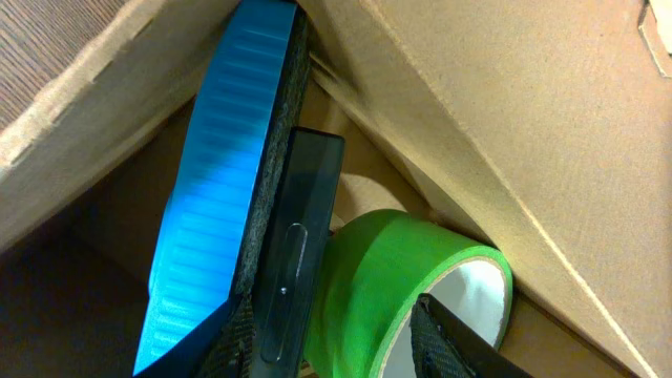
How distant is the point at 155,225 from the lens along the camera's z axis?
164mm

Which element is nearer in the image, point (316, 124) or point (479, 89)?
point (479, 89)

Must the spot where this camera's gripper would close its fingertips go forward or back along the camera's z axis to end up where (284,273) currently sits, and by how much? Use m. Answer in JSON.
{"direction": "forward", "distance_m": 0.017}

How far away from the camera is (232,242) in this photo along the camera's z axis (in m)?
0.09

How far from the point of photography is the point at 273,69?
0.300ft

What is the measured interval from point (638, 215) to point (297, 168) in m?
0.12

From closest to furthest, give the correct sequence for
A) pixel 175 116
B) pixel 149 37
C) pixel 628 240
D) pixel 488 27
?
pixel 149 37 < pixel 488 27 < pixel 628 240 < pixel 175 116

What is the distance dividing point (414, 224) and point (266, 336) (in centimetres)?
7.3

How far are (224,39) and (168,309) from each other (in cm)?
7.4

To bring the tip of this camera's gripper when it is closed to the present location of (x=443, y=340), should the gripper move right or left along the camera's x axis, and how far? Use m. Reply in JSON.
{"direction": "right", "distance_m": 0.023}

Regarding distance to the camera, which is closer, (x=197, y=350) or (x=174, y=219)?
(x=197, y=350)

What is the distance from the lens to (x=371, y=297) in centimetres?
12.4

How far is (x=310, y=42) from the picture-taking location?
11.5 cm

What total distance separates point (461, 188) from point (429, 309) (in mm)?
47

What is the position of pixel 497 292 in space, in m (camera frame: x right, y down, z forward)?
(0.073, 0.047, 0.155)

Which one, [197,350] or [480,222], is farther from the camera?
[480,222]

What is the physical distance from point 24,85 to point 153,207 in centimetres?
7.0

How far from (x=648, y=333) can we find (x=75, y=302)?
0.680 ft

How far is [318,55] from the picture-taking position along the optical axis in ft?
0.40

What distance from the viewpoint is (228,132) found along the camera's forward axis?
9.2cm

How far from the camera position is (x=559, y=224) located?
0.308 feet

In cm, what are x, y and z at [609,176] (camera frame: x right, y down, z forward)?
(9.1, -0.4, 11.3)

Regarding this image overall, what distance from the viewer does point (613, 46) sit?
127 millimetres

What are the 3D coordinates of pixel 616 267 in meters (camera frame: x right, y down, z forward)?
(0.090, 0.025, 0.108)

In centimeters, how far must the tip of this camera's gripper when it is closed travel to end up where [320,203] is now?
3.5

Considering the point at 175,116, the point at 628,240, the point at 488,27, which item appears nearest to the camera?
the point at 488,27

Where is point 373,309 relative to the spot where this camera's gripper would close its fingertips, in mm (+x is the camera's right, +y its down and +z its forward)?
(14, 9, 26)
